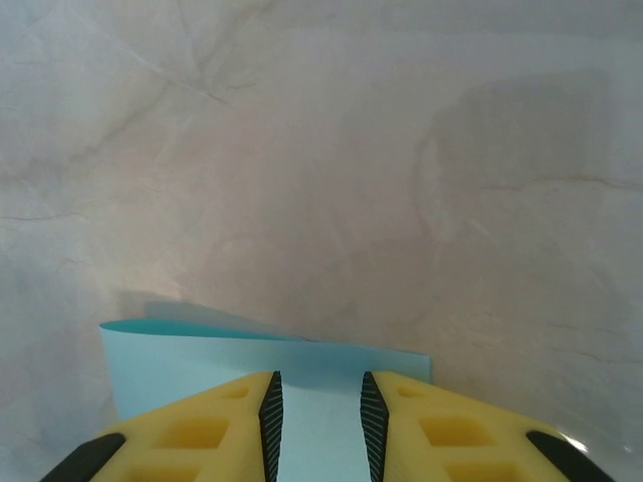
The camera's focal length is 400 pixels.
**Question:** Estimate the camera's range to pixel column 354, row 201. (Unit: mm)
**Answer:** Around 84mm.

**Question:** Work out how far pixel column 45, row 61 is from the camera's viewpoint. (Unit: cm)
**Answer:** Around 11cm.

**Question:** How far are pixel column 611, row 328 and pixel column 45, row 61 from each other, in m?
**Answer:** Around 0.15m.

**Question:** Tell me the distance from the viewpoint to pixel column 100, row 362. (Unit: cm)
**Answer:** Around 13cm.

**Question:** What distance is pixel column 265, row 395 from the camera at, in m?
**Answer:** Around 0.08m.

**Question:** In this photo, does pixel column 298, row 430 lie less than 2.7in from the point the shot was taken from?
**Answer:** Nope.

